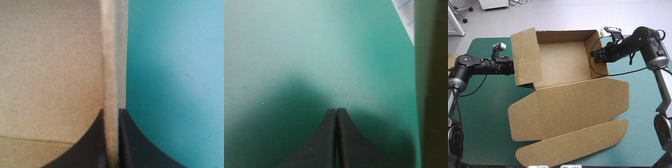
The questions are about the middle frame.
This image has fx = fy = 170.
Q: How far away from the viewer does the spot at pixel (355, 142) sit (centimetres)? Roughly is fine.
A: 8 centimetres.
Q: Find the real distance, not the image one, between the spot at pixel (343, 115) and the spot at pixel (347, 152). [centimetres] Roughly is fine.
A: 4 centimetres.
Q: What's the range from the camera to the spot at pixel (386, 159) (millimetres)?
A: 63 millimetres.
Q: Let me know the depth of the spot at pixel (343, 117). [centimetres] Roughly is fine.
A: 10 centimetres.
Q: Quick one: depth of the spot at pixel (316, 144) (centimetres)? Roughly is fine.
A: 7 centimetres.
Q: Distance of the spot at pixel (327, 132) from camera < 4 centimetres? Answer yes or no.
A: No.
